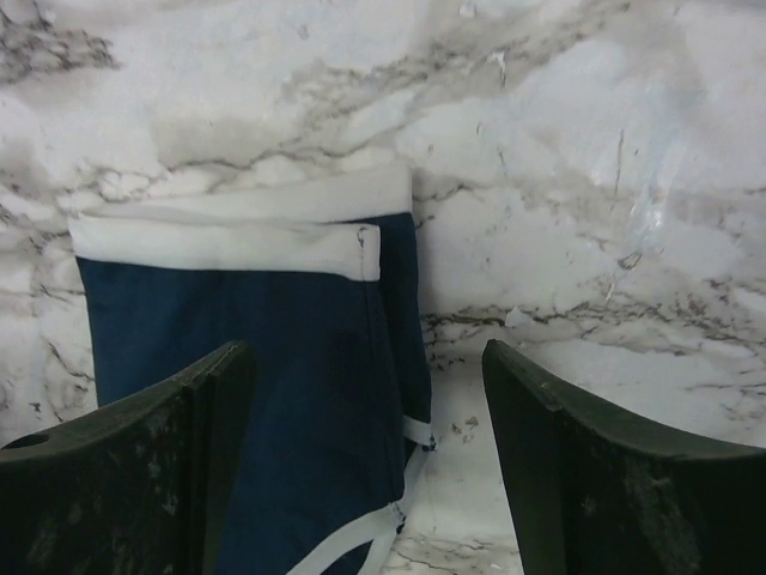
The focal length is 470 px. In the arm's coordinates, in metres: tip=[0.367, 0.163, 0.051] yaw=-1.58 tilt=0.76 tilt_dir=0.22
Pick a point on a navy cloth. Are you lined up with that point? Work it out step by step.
Navy cloth: at (323, 455)
Going straight down, the gripper lands at: (385, 335)
Offset right in the image ≈ -0.027 m
Offset up in the image ≈ -0.050 m
Image right, in the arm's axes = (cos(yaw), sin(yaw)) = (cos(-1.58), sin(-1.58)) = (-0.009, -1.000)
Image up, in the arm's axes = (-sin(yaw), cos(yaw)) = (1.000, -0.009)
Move = offset right · image right + offset up · image up = -0.027 · (-0.009, -1.000) + (-0.050) · (1.000, -0.009) = (-0.050, 0.027) m
New position = tip + move = (0.367, 0.163) + (-0.050, 0.027) = (0.317, 0.190) m
Distance to move = √((-0.050)² + 0.027²) = 0.057 m
Lined up (within 0.02 m)? 0.057 ≥ 0.02, so no
